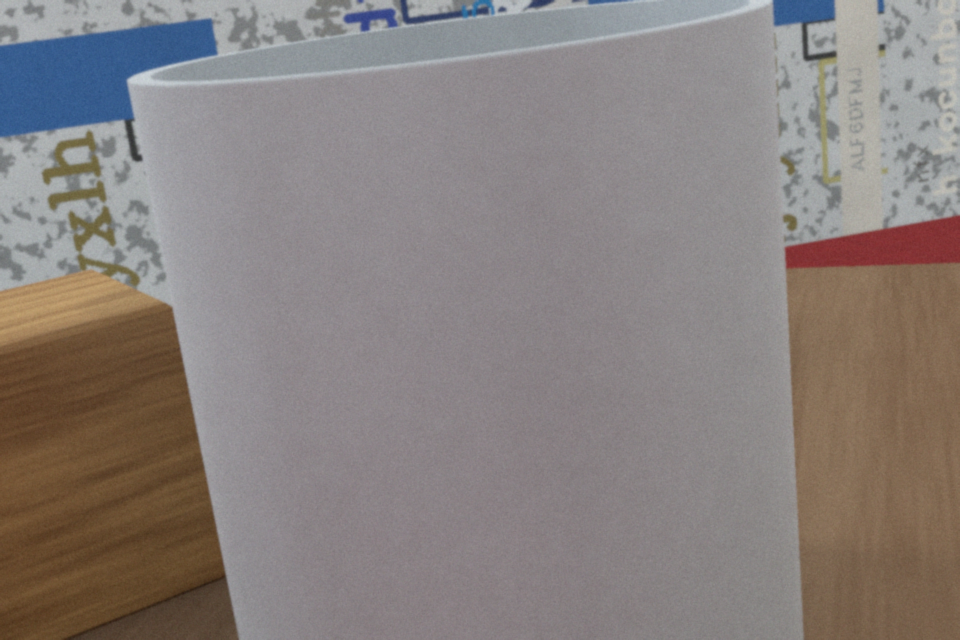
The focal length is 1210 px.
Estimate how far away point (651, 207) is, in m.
0.142
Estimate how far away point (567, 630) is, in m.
0.152
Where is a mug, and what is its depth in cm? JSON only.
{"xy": [489, 324], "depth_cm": 14.0}
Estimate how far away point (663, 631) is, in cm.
15.6
